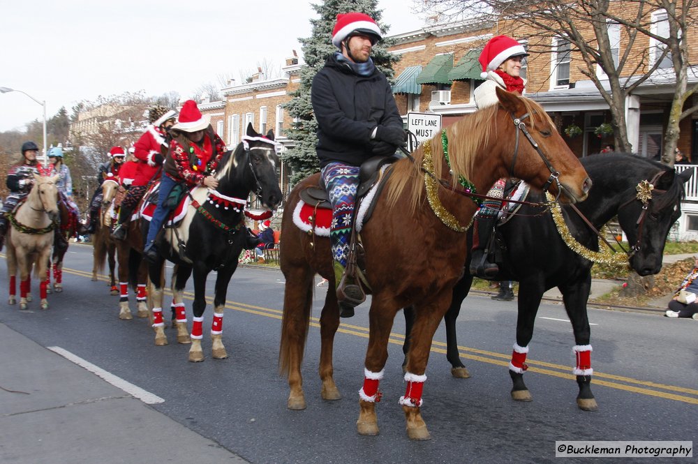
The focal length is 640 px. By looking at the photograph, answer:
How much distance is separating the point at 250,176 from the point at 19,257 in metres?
6.29

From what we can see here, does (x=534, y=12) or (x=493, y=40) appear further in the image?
(x=534, y=12)

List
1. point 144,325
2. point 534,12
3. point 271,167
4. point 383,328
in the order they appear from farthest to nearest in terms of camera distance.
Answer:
point 534,12 → point 144,325 → point 271,167 → point 383,328

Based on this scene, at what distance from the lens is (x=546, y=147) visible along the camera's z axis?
451cm

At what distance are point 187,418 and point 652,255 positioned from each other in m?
4.33

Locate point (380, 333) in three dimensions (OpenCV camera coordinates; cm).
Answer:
(24, 78, 489)

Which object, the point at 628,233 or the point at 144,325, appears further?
the point at 144,325

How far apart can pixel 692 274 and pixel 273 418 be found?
899 cm

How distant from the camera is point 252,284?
15.7 metres

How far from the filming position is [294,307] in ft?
19.9

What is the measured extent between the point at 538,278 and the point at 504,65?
208cm

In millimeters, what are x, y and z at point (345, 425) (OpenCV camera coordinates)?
(-32, 1610, 5320)

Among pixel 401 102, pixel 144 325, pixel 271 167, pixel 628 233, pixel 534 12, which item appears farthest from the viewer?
pixel 401 102

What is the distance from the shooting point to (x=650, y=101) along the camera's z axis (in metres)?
22.5

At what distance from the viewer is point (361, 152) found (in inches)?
216

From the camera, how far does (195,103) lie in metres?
8.59

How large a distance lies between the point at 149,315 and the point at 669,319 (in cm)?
865

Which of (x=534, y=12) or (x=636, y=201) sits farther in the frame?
(x=534, y=12)

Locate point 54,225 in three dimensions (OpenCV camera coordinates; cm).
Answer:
(-548, -12, 1187)

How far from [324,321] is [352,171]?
5.41 feet

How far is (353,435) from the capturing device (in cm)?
507

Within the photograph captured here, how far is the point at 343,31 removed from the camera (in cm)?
537

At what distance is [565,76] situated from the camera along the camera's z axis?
83.5ft
